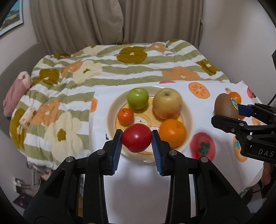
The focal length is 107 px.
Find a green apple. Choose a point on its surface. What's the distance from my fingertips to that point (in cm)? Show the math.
Where the fingertips would meet: at (136, 133), depth ≈ 13.1 cm
Green apple: at (137, 98), depth ≈ 23.8 cm
Forward = object depth - fingertip depth = 23.8 - 13.1 = 10.7 cm
Right of the fingertips ≈ 0.1 cm
Down from the fingertips ≈ -5.1 cm
Total distance = sqrt(forward^2 + right^2 + down^2) = sqrt(10.7^2 + 0.1^2 + (-5.1)^2) = 11.9 cm
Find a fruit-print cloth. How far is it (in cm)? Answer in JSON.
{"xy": [198, 96], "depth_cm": 30.2}
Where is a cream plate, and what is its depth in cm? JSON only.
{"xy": [189, 119], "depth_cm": 22.3}
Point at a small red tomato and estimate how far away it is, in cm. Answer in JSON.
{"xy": [137, 137], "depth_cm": 10.0}
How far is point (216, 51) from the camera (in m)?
0.843
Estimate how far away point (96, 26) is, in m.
0.846
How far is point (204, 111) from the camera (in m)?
0.264
